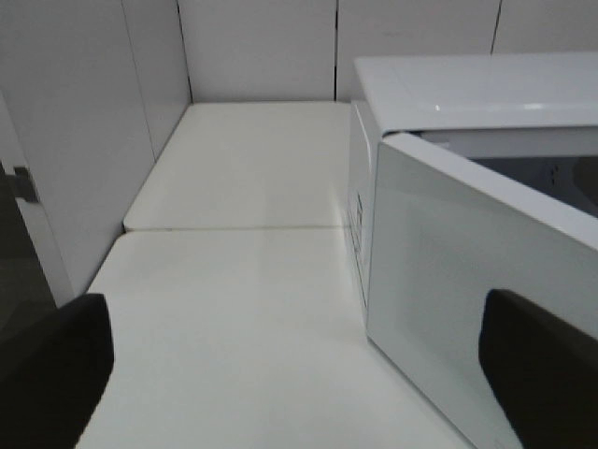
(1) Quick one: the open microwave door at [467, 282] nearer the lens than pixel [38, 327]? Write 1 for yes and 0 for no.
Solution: 0
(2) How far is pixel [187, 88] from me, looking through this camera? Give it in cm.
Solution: 112 cm.
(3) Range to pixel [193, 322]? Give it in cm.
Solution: 57 cm.
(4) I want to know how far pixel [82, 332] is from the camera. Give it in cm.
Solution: 10 cm.
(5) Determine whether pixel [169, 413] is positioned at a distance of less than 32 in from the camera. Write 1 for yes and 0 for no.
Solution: 1
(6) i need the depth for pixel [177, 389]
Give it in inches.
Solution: 19 in.
